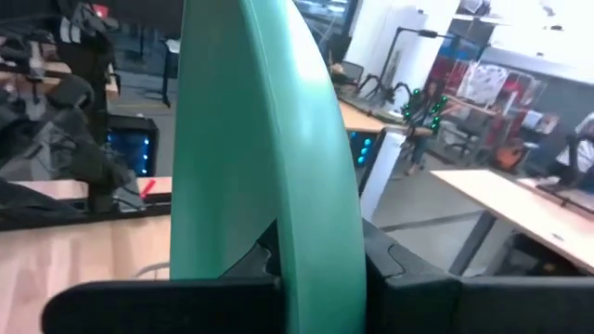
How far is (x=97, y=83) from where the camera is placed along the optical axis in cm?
53.6

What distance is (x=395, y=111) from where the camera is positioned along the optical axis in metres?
3.659

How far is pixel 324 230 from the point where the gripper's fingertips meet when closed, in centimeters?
4.8

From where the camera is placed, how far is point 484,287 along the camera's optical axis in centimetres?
3.5

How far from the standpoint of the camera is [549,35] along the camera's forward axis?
4121 mm

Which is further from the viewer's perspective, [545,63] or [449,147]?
[449,147]

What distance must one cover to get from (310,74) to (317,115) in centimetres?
1.2

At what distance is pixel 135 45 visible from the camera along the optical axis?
4204 mm

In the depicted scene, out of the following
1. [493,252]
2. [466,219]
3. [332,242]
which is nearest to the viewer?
[332,242]

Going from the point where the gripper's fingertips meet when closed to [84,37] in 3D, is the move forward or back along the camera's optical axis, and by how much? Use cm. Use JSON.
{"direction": "forward", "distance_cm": 37.2}

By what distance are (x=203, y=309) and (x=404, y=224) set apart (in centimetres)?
297.8

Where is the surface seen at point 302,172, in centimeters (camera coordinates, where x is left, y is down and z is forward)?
(-0.1, 0.2, 6.3)

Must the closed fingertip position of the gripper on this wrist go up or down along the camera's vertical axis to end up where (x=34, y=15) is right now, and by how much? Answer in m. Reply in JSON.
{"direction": "up", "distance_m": 0.214}

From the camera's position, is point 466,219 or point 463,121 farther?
point 463,121

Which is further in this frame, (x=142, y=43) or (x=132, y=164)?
(x=142, y=43)

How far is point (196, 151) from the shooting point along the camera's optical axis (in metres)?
0.240

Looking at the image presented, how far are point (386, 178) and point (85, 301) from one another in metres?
2.077

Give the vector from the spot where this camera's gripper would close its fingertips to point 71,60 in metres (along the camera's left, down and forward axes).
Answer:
(0.387, -0.193, 0.393)

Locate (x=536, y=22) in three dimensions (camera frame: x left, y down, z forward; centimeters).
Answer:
(-339.4, -200.0, 420.8)

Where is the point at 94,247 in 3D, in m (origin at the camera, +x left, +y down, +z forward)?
(0.402, 0.165, 0.597)

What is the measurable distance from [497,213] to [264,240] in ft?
5.897

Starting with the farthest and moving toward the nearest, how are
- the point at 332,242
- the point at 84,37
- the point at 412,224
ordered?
the point at 412,224 → the point at 84,37 → the point at 332,242

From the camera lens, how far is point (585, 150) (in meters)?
2.121

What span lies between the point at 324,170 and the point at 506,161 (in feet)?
18.485

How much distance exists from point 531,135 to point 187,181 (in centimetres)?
541.2

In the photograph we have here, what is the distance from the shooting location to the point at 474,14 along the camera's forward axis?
4.541 m

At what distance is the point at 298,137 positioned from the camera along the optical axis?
0.066m
